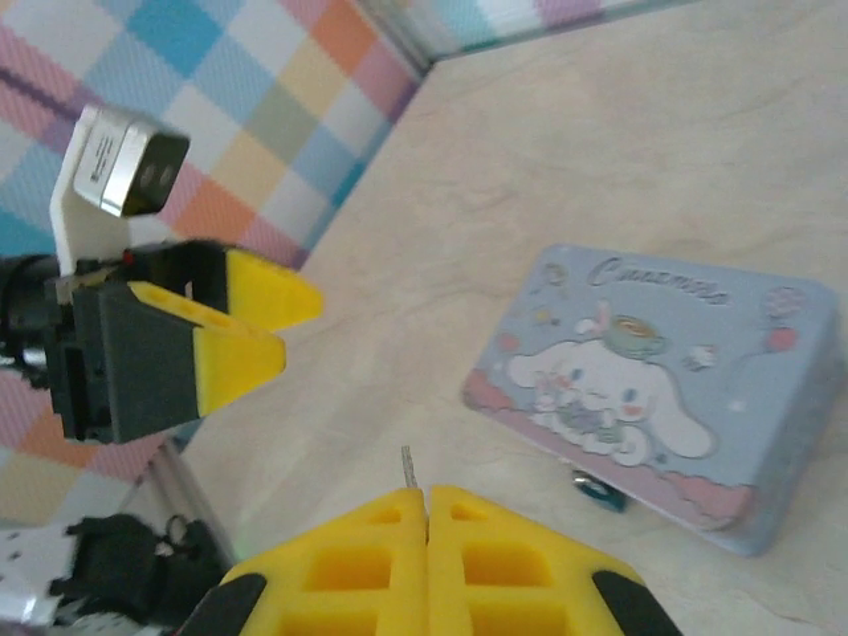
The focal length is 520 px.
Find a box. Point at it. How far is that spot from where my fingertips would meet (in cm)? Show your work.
Where the fingertips would meet: at (426, 516), depth ≈ 9.3 cm
Box: at (681, 380), depth ≈ 26.0 cm
Ahead = object depth − fingertip depth = 26.0 − 9.3 = 16.7 cm
Right of the fingertips ≈ 13.1 cm
Down from the fingertips ≈ -0.4 cm
Straight-line distance = √(ahead² + right² + down²) = √(16.7² + 13.1² + (-0.4)²) = 21.2 cm
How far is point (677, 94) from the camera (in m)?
0.46
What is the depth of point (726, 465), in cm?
22.9
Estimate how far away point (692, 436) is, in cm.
24.4
